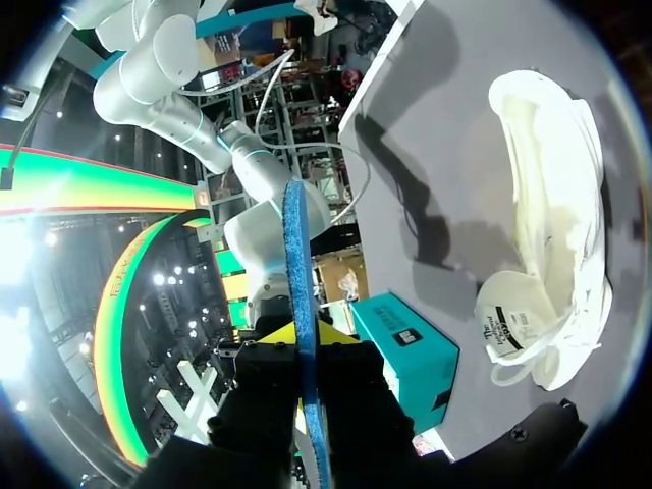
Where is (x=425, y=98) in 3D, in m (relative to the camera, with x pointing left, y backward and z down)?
(-0.185, -0.274, -0.247)

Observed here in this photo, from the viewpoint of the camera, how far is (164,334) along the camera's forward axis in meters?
4.245

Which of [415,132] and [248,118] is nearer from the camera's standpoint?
[415,132]

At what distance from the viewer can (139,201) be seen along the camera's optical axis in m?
3.781

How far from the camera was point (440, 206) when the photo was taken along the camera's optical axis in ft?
1.105

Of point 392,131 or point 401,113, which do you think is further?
point 392,131

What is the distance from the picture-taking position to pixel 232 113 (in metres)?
1.916

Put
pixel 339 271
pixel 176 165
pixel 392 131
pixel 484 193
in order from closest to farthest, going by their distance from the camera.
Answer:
1. pixel 484 193
2. pixel 392 131
3. pixel 339 271
4. pixel 176 165

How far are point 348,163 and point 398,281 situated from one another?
50.1cm

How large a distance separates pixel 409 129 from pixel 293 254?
0.406 metres

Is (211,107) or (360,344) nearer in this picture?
(360,344)

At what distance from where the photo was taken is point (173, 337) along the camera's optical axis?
4.553 m

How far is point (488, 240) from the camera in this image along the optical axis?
234 mm

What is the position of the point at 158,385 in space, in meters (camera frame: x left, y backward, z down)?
(3.865, -3.275, 3.494)

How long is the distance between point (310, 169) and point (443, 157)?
2018 mm

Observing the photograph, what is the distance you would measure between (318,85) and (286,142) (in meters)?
0.898

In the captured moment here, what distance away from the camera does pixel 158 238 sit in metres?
4.211

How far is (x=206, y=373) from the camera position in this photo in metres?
5.049

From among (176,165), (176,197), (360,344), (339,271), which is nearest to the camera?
(360,344)

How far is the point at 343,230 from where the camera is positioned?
253.6 centimetres

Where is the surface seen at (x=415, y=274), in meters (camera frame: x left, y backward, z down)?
(-0.240, -0.487, 0.079)

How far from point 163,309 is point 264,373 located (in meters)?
6.229

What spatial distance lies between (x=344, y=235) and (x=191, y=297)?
5.651 m
